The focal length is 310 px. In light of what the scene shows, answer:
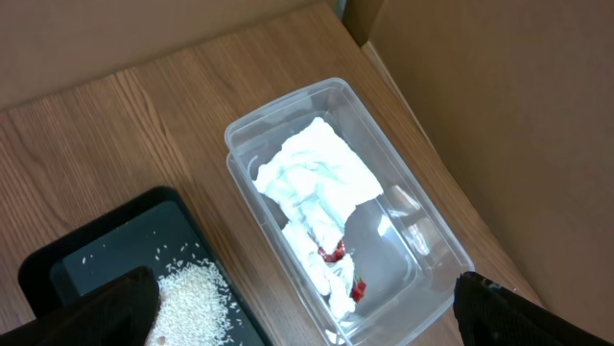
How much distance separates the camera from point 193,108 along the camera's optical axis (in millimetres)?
483

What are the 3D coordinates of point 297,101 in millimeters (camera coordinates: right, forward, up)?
(-14, 421, 98)

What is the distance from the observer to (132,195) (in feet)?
1.391

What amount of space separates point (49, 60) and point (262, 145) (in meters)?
0.295

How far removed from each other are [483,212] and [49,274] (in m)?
0.648

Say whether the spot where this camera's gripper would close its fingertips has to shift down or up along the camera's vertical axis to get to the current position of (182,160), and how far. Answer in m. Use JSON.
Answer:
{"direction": "up", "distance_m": 0.053}

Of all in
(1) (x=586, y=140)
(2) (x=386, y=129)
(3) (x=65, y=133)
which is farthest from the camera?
(2) (x=386, y=129)

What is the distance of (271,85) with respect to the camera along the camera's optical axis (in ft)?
1.725

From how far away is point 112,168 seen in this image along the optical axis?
429 mm

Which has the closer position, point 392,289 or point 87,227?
point 87,227

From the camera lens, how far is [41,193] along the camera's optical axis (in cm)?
40.0

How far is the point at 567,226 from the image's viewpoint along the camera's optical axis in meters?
0.417

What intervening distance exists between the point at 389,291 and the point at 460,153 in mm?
268

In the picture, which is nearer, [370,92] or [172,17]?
[172,17]

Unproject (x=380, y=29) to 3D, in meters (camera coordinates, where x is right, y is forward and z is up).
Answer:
(0.140, 0.603, 0.281)

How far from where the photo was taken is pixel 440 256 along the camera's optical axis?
1.398ft

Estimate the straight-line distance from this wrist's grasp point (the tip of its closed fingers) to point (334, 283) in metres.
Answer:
0.332

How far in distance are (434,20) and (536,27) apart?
159mm

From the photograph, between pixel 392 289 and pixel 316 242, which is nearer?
pixel 316 242

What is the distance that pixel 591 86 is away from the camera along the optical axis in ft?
1.113

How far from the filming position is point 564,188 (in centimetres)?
40.4

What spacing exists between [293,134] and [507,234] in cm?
39.4

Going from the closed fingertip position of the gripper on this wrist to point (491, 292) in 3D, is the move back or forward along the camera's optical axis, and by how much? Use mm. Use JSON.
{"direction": "back", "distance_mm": 17}

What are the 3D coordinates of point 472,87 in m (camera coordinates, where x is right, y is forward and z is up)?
(0.250, 0.473, 0.131)

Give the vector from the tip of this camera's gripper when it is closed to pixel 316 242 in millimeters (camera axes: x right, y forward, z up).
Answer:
(11, 323, -58)

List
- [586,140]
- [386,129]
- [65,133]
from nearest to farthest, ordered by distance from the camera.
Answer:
[586,140] → [65,133] → [386,129]

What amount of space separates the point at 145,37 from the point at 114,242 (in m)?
0.293
